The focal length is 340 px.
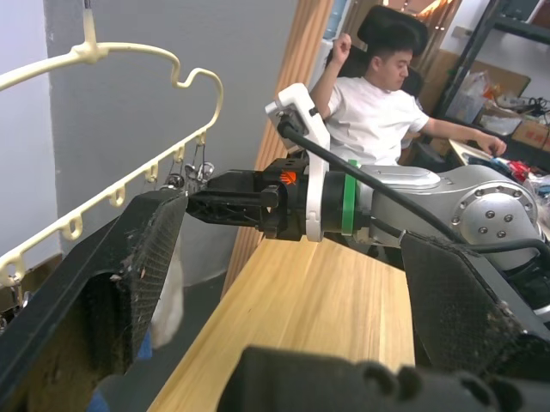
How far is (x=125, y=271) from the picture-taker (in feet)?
0.208

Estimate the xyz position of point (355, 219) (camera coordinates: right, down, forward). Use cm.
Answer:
(6.1, 1.0, 25.8)

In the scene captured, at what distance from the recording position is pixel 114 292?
2.50 inches

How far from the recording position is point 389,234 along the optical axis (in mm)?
261

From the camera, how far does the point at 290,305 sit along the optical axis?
486 mm

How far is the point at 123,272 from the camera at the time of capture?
63 mm

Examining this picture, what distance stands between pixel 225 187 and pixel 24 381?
0.211 meters

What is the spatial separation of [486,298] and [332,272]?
0.508m

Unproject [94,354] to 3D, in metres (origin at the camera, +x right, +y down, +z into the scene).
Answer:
(-0.035, 0.029, 0.066)

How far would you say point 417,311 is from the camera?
94mm

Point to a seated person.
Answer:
(378, 103)

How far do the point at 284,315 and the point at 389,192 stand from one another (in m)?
0.303

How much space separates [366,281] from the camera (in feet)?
1.846

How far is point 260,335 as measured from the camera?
1.416 ft

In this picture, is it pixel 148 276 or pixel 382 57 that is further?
pixel 382 57

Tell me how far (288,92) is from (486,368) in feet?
0.646

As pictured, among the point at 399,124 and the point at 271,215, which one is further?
the point at 399,124

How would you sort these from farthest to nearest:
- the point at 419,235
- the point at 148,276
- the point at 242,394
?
1. the point at 419,235
2. the point at 148,276
3. the point at 242,394
